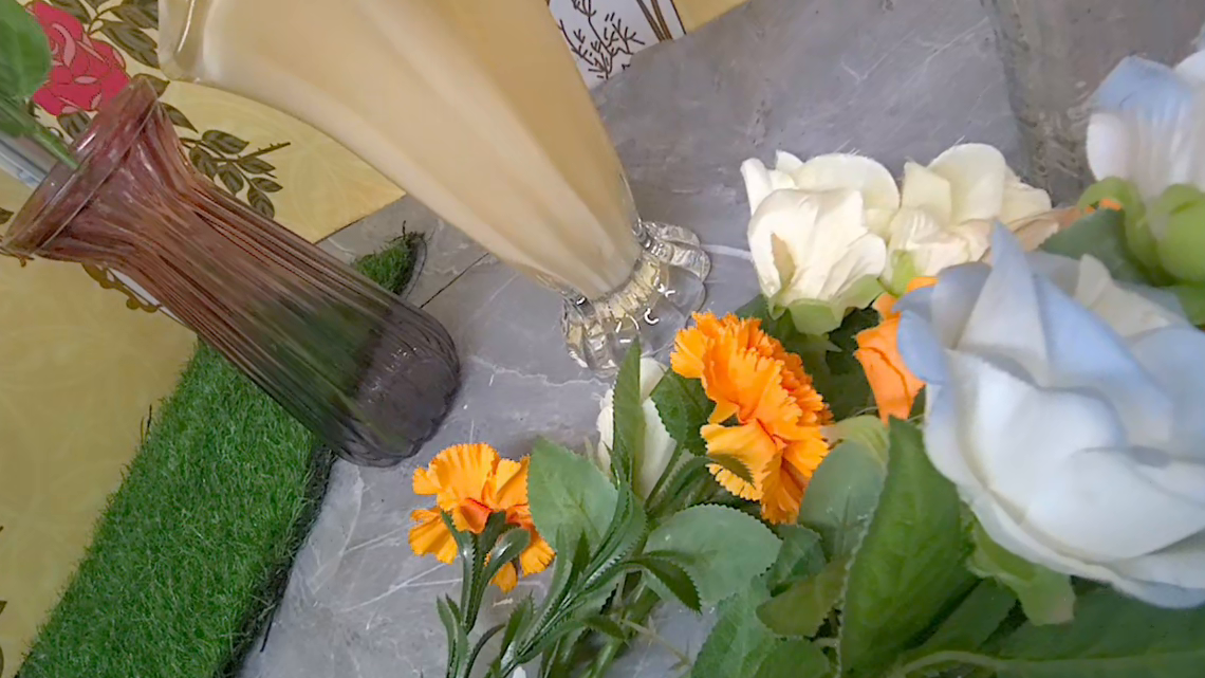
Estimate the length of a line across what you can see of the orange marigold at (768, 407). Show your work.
Physical size ≈ 4.1 cm
Edges: (702, 434), (815, 389)
Apparent size = sqrt((815 - 702)^2 + (434 - 389)^2) = 122 px
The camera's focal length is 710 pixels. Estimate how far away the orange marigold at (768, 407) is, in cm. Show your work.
Distance = focal length * physical size / apparent size = 710 * 4.1 / 122 = 23.9 cm
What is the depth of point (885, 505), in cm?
14.3
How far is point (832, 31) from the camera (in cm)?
43.2
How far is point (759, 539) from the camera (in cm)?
24.8
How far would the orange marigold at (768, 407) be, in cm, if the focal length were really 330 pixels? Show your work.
Distance = focal length * physical size / apparent size = 330 * 4.1 / 122 = 11.1 cm
